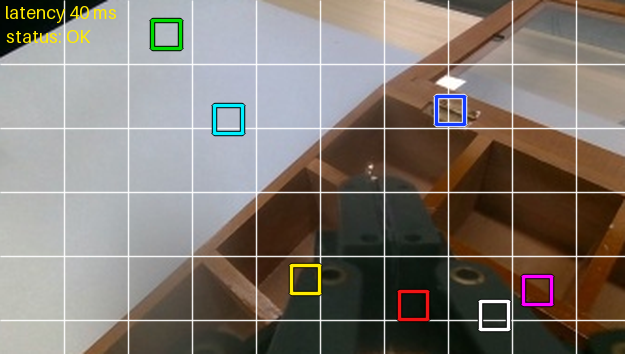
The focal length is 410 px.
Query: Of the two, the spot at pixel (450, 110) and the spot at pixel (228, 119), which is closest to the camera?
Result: The spot at pixel (450, 110), by the look of it.
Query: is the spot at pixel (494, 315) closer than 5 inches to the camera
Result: yes
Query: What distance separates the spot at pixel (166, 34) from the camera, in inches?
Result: Somewhere near 16.2 inches.
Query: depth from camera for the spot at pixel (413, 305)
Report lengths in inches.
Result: About 3.2 inches.
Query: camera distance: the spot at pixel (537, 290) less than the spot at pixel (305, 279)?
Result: no
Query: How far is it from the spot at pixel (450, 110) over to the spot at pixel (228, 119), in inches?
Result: Just about 6.7 inches.
